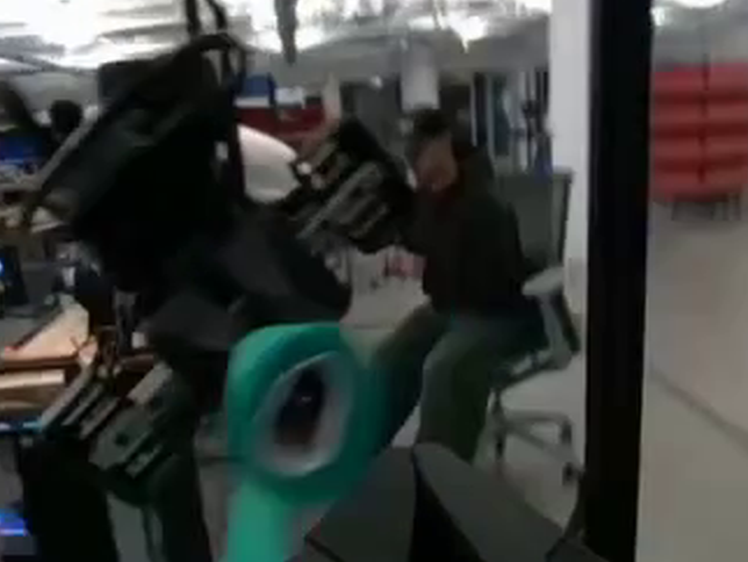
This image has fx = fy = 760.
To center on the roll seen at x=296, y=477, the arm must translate left.
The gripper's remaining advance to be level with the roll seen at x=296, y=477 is 10.7 cm.
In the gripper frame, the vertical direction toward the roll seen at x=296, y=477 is down.
